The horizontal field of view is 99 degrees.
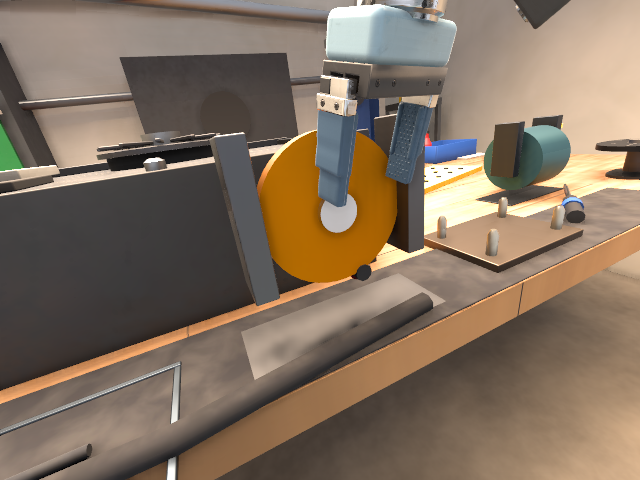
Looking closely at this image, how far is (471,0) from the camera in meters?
1.996

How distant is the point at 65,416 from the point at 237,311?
0.661 ft

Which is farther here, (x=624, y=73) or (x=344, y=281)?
(x=624, y=73)

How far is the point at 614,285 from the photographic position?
5.103 ft

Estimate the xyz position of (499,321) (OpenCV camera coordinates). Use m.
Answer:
(0.256, 0.116, 0.393)

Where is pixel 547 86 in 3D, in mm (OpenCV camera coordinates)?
(1425, -961, 1724)

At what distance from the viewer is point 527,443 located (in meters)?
0.887

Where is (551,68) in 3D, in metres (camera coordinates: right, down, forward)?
(1.415, -1.049, 1.683)

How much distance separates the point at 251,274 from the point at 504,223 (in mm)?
525

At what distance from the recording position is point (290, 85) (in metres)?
1.966

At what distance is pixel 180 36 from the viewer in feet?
5.886

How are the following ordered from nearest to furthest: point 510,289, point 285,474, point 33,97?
point 510,289 → point 285,474 → point 33,97

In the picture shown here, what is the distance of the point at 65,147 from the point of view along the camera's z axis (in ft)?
5.632

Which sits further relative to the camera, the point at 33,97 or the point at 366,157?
the point at 33,97

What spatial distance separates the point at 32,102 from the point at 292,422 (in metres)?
2.201

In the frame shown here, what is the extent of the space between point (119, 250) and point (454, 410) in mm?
1181

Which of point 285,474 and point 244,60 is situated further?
point 244,60

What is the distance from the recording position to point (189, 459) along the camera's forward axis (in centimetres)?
24.2

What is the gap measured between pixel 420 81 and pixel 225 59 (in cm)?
198.6

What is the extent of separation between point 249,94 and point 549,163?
1786mm

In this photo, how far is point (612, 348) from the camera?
3.856 feet

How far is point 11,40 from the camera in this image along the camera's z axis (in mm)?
1504

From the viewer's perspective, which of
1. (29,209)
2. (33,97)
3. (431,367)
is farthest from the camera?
(33,97)
